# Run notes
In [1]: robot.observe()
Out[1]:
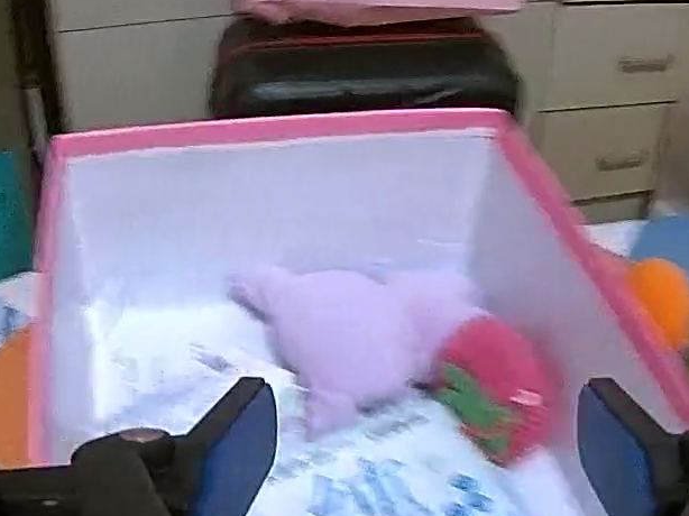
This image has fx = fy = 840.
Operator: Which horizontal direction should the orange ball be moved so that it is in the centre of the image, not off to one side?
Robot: left
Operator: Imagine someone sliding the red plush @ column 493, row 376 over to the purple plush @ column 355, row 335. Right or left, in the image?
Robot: left
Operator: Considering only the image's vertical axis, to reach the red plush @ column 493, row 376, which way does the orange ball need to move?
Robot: down
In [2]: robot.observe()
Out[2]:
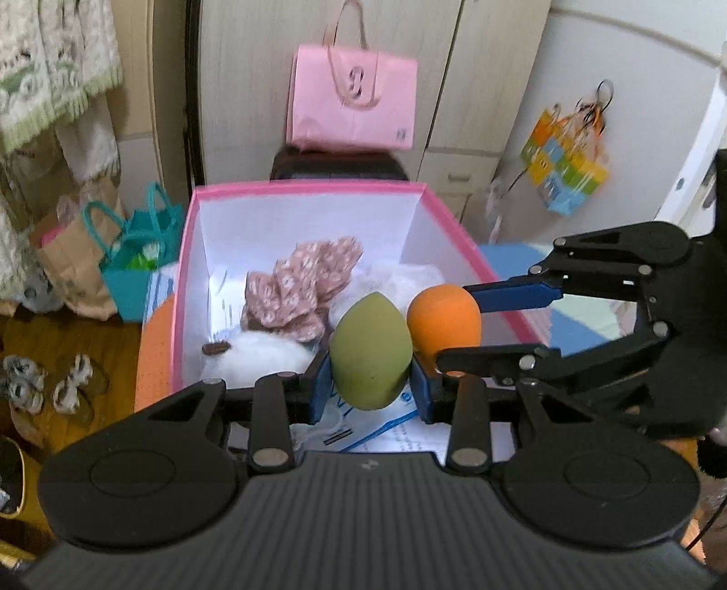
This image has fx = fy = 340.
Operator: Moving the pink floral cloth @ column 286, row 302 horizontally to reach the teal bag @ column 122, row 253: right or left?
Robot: left
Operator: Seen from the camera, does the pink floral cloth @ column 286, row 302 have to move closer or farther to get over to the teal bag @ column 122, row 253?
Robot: farther
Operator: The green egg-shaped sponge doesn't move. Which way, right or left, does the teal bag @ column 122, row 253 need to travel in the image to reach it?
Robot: right
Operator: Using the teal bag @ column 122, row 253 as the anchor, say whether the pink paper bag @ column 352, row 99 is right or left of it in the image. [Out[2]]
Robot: right
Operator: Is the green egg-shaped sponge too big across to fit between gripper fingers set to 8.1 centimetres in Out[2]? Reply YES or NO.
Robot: NO
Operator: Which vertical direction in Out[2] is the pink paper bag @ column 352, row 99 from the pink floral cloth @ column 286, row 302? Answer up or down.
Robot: up
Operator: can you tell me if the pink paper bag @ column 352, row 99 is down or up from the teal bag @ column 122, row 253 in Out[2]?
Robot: up
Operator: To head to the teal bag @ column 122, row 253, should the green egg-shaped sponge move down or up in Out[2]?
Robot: up
